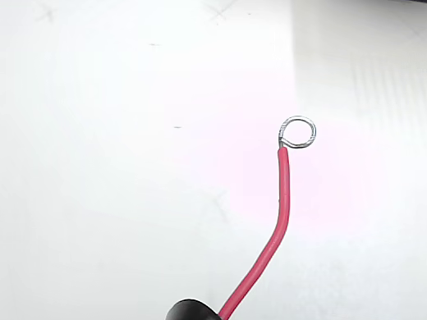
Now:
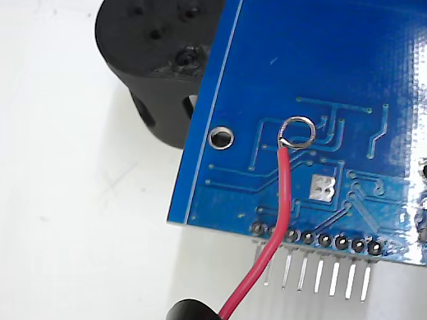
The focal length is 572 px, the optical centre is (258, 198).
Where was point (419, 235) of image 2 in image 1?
out of view
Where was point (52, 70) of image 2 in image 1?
out of view
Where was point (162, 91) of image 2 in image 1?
out of view
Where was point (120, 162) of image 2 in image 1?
out of view
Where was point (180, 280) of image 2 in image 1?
[298, 68]
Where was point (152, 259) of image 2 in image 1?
[268, 57]
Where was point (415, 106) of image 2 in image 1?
out of view
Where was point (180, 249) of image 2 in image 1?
[292, 48]
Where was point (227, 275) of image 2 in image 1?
[338, 62]
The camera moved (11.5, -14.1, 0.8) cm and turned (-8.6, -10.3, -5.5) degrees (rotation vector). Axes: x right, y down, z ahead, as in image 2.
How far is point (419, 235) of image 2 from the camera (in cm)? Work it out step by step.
Match in image 1: out of view, so can't triangulate
Depth: about 17.5 cm
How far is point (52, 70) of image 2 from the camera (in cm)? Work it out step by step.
Match in image 1: out of view, so can't triangulate
Depth: about 30.5 cm
